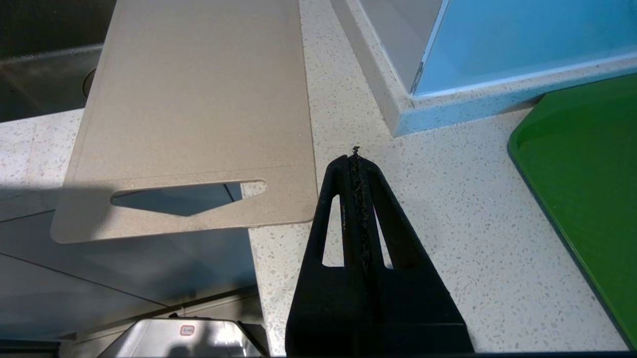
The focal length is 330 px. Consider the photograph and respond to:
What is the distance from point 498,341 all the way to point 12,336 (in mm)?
1145

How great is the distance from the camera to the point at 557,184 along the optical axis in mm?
341

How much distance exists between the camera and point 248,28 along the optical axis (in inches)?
17.43

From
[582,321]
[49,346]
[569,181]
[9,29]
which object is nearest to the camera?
[582,321]

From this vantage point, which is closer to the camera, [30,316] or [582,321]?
[582,321]

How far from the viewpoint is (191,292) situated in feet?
3.077

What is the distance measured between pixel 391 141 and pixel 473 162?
0.091 m

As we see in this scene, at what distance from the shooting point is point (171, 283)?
0.804m

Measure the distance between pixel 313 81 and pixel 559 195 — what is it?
0.296 metres

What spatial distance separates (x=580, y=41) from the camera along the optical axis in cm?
32.8

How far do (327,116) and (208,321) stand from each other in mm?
701

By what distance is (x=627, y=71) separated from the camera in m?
0.379

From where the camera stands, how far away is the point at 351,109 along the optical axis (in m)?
0.384

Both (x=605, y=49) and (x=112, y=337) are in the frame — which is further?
(x=112, y=337)

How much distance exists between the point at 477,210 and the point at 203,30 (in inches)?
15.92

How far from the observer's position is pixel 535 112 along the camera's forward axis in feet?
1.185

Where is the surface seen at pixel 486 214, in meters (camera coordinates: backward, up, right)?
(-0.325, -0.036, 0.166)

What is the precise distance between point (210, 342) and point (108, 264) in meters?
0.364

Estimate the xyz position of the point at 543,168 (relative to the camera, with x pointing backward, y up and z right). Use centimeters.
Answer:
(-35.1, 1.2, 24.2)

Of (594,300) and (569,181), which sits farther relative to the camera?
(569,181)

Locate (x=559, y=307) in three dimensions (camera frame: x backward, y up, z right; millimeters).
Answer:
(-285, -113, 211)

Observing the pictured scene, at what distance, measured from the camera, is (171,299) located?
3.172 feet

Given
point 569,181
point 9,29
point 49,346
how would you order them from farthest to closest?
point 49,346
point 9,29
point 569,181
